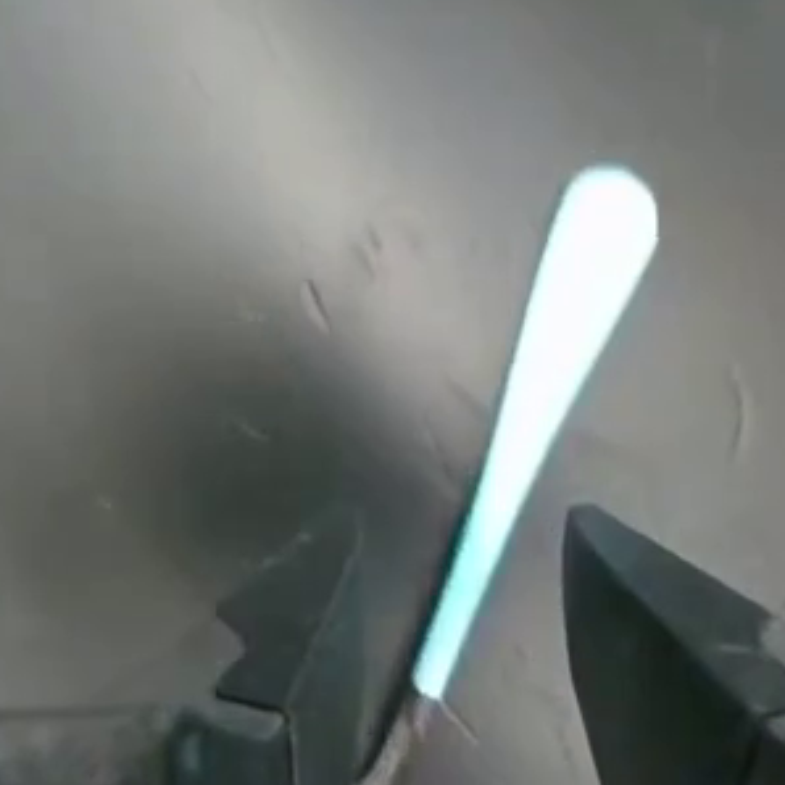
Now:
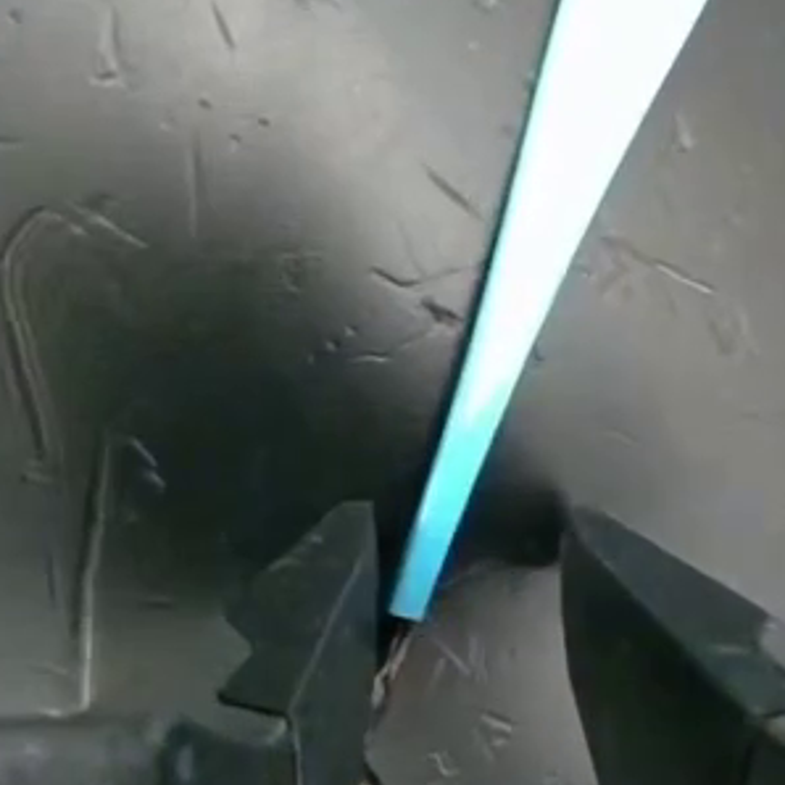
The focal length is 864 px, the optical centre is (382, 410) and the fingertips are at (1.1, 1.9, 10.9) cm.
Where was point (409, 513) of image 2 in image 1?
[436, 592]
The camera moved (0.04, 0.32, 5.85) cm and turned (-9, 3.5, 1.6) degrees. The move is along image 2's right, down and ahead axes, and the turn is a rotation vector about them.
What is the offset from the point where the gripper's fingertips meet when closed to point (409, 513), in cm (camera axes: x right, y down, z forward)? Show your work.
Same point in image 1: (436, 592)
Lens distortion: too large to triangulate
Estimated depth ≈ 10.6 cm
Right of the camera = (x - centre x) × depth / focal length = (409 - 382) × 10.6 / 864 = 0.3 cm
Down from the camera = (y - centre y) × depth / focal length = (513 - 410) × 10.6 / 864 = 1.3 cm
Offset = (right, down, depth) - fingertips = (0.3, 1.3, 10.6) - (1.1, 1.9, 10.9) = (-0.8, -0.6, -0.3) cm
Between the fingers? yes
